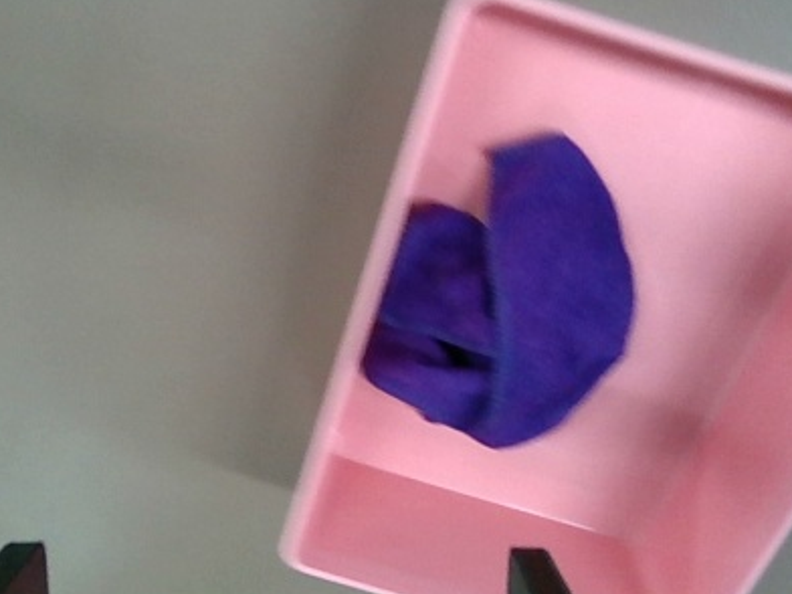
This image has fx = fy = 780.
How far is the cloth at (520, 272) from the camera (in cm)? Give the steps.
Real size ≈ 17.2 cm
Opposite edges: (467, 433), (565, 138)
Size in the image = √((565 - 467)² + (433 - 138)²) = 311 px
Distance = focal length · real size / size in the image = 780 · 17.2 / 311 = 43.1 cm
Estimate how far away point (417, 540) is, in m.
0.478
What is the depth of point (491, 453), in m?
0.514
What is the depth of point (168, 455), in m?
0.548
